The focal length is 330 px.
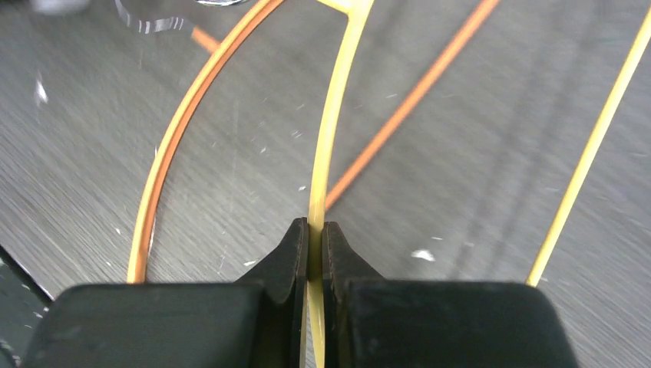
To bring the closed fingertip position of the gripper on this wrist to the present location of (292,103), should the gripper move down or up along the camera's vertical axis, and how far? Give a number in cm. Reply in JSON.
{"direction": "up", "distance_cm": 7.2}

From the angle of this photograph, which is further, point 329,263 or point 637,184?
point 637,184

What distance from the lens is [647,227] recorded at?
0.597ft

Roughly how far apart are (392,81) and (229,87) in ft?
0.338

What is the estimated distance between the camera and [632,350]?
7.13 inches

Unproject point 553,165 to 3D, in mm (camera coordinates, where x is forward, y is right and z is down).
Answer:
(189, 133, -13)

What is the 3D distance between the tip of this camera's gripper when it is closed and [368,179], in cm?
6.5

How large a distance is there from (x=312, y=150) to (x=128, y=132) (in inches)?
4.97

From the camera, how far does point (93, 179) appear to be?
0.223 metres

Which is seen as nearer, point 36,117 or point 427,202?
point 427,202

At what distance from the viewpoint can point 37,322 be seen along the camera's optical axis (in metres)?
0.224

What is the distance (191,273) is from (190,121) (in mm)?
98

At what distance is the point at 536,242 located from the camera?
189 millimetres

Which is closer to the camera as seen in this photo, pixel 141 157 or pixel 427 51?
pixel 427 51

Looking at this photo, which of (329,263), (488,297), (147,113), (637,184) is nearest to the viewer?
(488,297)

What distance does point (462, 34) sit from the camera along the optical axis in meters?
0.195

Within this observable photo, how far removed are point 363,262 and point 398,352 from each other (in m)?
0.065

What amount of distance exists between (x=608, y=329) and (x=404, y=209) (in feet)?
0.423

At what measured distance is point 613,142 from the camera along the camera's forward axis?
0.607 ft

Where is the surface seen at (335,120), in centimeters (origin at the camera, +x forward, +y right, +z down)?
(12.6, 0.5, -2.6)

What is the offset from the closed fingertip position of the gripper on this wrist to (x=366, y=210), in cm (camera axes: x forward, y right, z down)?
(5.2, 3.0, -0.5)

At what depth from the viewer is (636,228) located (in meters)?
0.182

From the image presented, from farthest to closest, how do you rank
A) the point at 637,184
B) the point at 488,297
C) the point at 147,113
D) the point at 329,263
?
the point at 147,113 > the point at 637,184 > the point at 329,263 > the point at 488,297

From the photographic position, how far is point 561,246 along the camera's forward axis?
0.187m

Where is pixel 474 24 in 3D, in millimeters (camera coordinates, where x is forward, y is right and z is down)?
(195, 91, -97)

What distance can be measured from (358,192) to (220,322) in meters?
0.173

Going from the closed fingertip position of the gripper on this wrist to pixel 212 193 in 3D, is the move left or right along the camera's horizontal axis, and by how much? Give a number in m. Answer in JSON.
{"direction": "left", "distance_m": 0.067}
